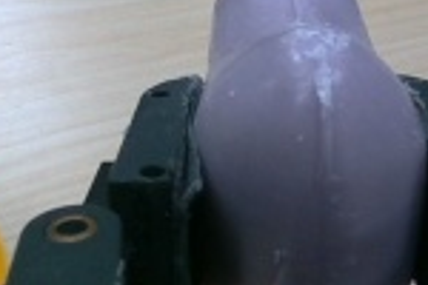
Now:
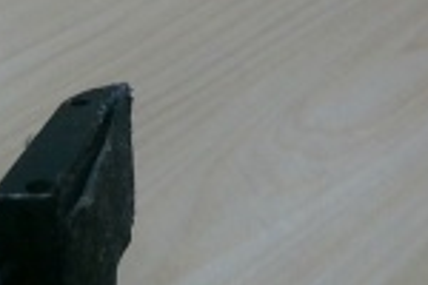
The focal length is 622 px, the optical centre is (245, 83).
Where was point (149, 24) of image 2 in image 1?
hidden
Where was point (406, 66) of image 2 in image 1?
out of view
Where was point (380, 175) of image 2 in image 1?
out of view
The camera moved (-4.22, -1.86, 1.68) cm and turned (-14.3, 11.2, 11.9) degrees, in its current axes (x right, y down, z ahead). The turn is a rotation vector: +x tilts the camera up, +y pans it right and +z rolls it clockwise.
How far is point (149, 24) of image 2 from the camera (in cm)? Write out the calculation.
Same point in image 1: hidden, so can't triangulate
Depth by eye ~ 30.0 cm
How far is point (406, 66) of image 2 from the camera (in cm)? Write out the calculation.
Same point in image 1: out of view, so can't triangulate
Depth by eye ~ 29.3 cm
